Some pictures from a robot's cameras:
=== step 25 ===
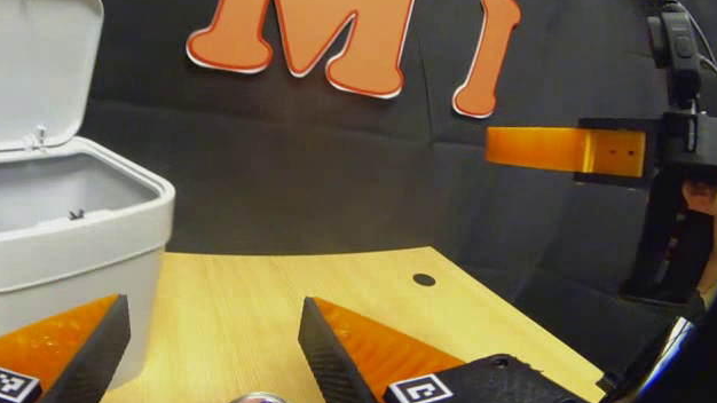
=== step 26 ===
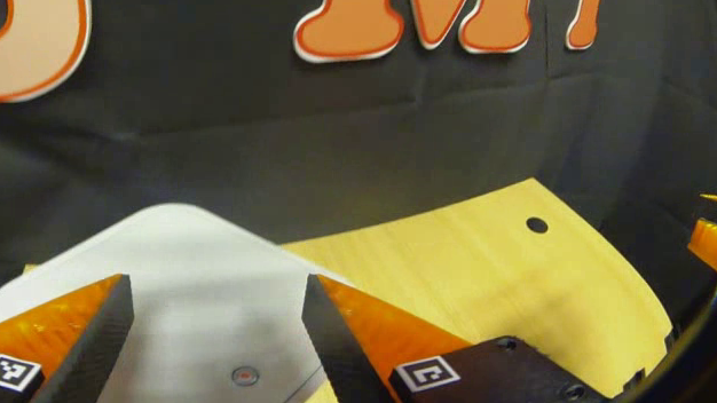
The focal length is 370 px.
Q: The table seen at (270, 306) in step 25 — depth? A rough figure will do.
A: 61 centimetres.
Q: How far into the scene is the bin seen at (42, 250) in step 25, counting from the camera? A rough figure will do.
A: 17 centimetres.
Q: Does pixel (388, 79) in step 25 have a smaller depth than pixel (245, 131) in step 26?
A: No.
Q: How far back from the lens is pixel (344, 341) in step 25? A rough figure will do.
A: 12 centimetres.
